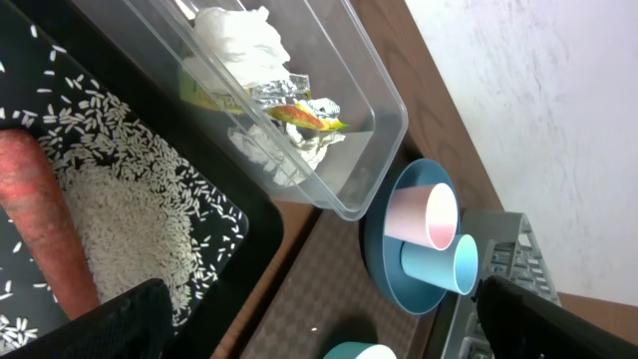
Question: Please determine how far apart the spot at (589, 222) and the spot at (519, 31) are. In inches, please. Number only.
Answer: 19.7

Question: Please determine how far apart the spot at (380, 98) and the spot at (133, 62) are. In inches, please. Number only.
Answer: 8.1

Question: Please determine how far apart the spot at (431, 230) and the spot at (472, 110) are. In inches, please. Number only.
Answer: 13.2

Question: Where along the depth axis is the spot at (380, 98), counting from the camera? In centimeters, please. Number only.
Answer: 30.7

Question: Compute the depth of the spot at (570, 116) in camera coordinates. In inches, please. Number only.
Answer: 20.8

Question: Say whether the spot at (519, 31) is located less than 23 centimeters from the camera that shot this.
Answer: no

